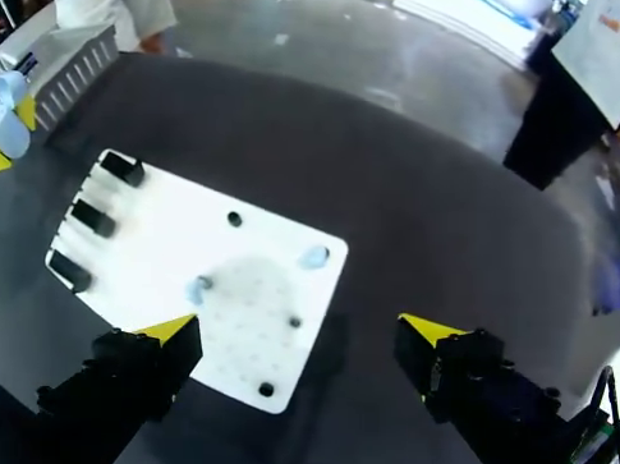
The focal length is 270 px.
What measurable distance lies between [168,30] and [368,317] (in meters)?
1.128

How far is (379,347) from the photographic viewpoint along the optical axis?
0.684ft

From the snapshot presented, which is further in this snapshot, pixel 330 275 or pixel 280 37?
pixel 280 37

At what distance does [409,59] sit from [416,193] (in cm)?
171.9

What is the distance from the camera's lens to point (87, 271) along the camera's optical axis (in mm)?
202

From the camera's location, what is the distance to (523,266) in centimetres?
23.7

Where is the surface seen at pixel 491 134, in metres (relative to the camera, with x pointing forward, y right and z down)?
(1.274, 1.083, -0.573)

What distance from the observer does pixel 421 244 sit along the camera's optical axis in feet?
0.788

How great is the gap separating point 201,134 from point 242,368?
235 mm

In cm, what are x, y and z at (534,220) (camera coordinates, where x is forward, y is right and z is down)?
(25.7, 28.7, -1.3)

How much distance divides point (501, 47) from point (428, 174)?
275.2 cm

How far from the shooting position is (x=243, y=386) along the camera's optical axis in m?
0.187

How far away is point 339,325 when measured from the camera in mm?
213

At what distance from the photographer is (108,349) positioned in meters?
0.057

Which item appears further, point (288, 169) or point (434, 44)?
point (434, 44)

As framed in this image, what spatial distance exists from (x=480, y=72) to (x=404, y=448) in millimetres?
2284

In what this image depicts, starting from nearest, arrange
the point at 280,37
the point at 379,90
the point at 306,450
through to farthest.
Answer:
the point at 306,450 → the point at 379,90 → the point at 280,37

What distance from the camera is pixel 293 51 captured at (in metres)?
1.386

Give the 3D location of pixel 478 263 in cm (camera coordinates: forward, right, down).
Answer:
(23.7, 17.2, 3.4)

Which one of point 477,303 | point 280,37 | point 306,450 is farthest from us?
point 280,37

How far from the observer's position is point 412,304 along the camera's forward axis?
22.2cm

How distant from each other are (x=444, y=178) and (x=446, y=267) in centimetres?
10.0
